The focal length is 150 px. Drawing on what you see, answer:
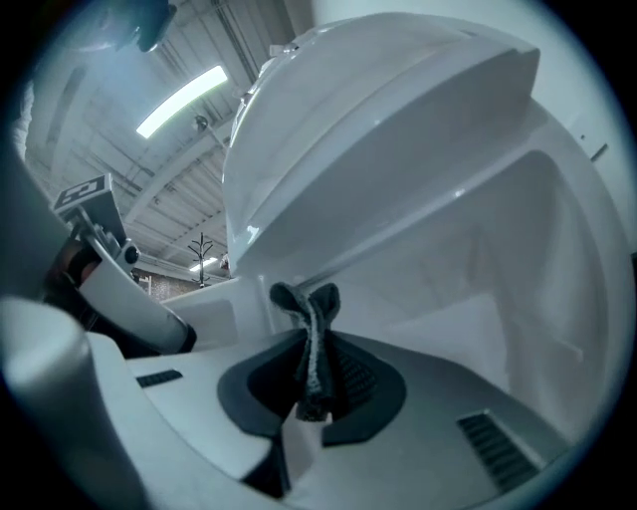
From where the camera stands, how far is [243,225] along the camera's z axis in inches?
4.15

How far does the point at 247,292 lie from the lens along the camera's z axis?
14.5cm

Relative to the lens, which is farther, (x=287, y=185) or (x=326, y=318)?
(x=326, y=318)

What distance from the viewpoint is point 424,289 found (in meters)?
0.193

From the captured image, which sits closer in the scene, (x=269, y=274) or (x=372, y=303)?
(x=269, y=274)

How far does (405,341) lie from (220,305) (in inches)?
10.51

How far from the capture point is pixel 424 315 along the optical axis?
0.189m

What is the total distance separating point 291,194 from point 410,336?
25.8 cm

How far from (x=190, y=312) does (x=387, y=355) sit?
211mm

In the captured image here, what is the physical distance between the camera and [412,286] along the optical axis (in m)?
0.204

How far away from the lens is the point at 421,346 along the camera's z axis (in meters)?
0.179

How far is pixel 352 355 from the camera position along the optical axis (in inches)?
2.79

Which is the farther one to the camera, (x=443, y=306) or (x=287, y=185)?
(x=443, y=306)

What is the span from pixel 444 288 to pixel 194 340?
0.924ft

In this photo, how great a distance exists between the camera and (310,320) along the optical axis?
100 millimetres

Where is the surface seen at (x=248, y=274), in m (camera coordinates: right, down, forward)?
(-0.070, 0.022, 0.145)

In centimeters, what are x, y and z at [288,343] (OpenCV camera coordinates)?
(-1.6, 5.2, 7.9)
